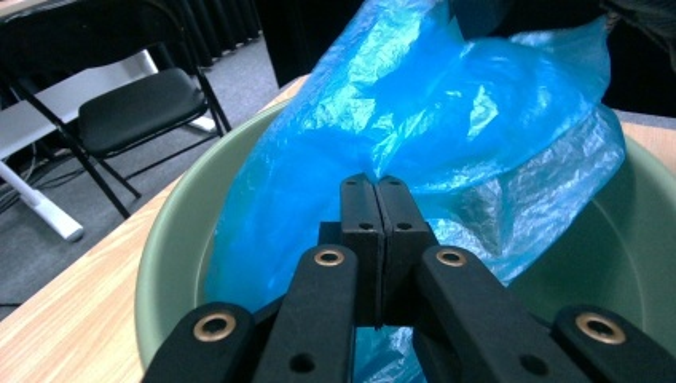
Operator: Check which of the spot at pixel (150, 115) and the spot at pixel (55, 190) is farther from the camera.
Robot: The spot at pixel (55, 190).
Operator: Can you measure the spot at pixel (128, 350) to the spot at pixel (55, 190)? I need it in centimetres.
Robot: ~170.3 centimetres.
Operator: If you measured straight from the spot at pixel (120, 235) to the spot at pixel (292, 297) with a ruler, what would you get? I need it in centimetres.
Robot: ~47.4 centimetres.
Operator: What's the camera's distance to the spot at pixel (128, 350)? I need it in centimetres.
Robot: ~33.1 centimetres.
Operator: What depth does the camera see the spot at pixel (292, 297) at? I need it in centimetres.
Robot: ~6.0 centimetres.
Operator: Estimate the distance from the camera to the spot at pixel (117, 260). I need it in centimetres.
Robot: ~41.5 centimetres.
